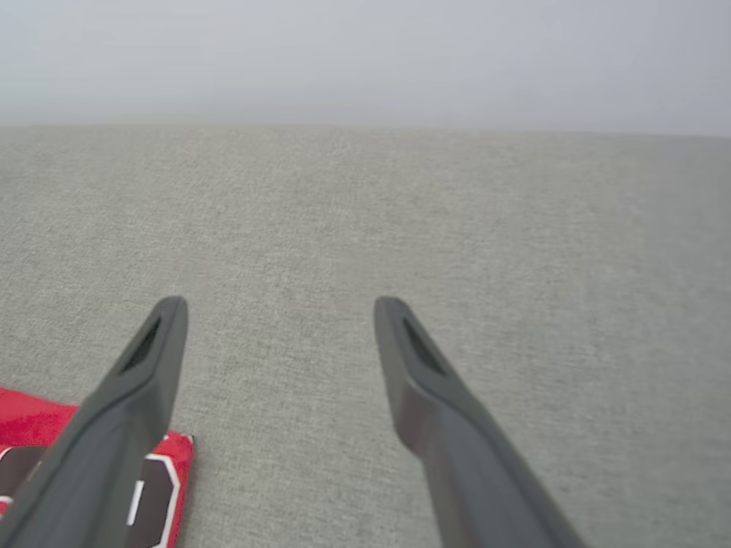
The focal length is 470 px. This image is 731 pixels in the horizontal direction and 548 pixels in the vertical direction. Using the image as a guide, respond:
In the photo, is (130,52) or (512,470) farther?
(130,52)

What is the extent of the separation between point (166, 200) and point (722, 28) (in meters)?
0.510

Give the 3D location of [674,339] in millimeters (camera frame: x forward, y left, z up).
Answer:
(250, -146, -31)

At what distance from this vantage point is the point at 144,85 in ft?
1.837

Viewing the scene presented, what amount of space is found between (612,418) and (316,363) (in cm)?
13.1

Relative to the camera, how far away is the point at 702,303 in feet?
0.870

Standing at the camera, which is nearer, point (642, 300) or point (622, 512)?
point (622, 512)

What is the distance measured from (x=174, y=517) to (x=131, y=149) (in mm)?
324

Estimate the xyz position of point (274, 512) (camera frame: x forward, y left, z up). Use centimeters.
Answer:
(18.7, 3.7, -9.9)

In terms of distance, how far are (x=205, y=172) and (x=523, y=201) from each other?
0.226 m

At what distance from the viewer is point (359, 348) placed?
238 mm

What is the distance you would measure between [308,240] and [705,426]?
0.210 m

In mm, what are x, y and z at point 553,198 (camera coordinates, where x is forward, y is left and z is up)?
(322, -116, 48)

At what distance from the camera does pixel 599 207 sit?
1.039ft

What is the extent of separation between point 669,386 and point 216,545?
210 mm

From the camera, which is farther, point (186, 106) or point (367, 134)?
point (186, 106)

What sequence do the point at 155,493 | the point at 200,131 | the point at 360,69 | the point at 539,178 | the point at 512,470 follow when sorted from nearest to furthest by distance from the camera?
the point at 512,470 → the point at 155,493 → the point at 539,178 → the point at 200,131 → the point at 360,69

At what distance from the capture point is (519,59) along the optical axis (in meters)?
0.506

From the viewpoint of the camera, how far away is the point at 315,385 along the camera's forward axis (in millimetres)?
224

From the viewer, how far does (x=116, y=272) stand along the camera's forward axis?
10.75 inches

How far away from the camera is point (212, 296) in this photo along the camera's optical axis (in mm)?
260

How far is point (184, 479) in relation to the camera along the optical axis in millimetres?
183

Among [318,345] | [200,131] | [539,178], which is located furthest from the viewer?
[200,131]
